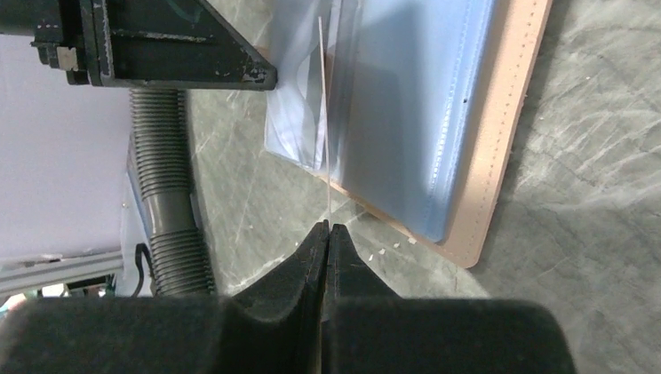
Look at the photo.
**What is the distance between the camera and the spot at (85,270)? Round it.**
0.73 m.

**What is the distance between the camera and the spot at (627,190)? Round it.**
0.10 m.

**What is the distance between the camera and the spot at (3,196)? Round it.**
0.56 m.

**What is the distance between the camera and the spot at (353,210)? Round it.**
0.20 m.

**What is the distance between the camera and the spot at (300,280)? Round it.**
0.09 m.

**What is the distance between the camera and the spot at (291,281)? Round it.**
0.09 m.

